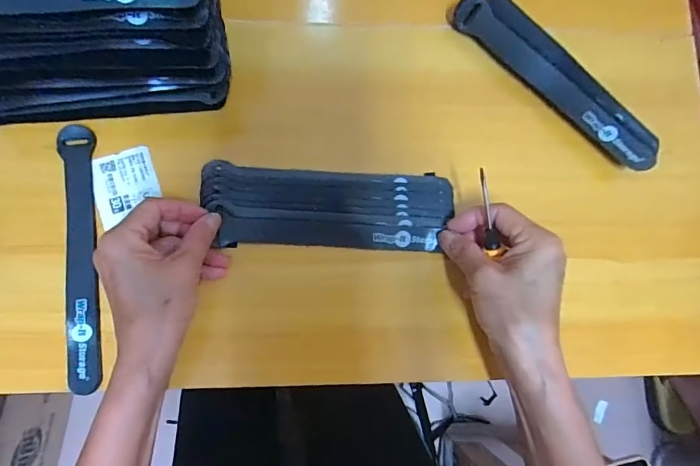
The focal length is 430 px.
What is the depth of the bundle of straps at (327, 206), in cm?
34.3
